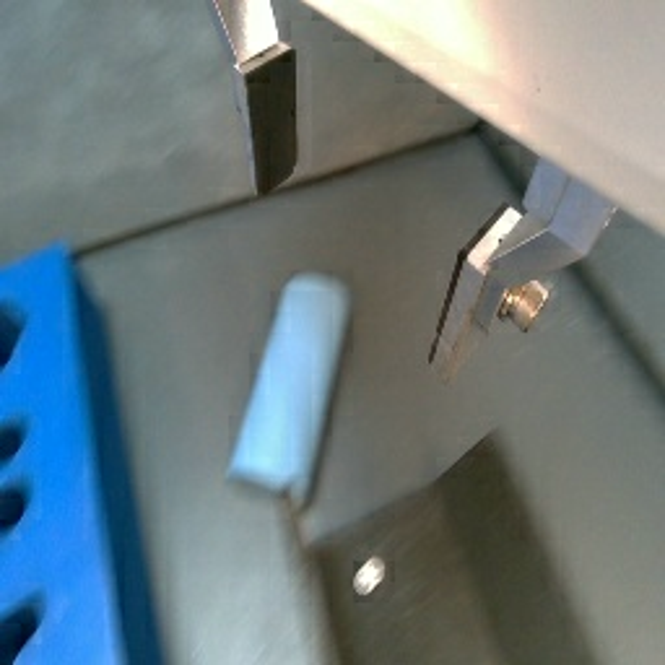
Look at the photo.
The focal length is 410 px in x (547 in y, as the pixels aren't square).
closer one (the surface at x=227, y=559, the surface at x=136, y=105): The surface at x=227, y=559
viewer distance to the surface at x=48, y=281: 24 centimeters
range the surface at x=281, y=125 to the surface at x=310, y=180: 18 centimeters
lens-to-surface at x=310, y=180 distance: 33 centimeters
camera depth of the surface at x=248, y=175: 32 centimeters
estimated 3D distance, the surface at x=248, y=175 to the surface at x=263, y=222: 3 centimeters
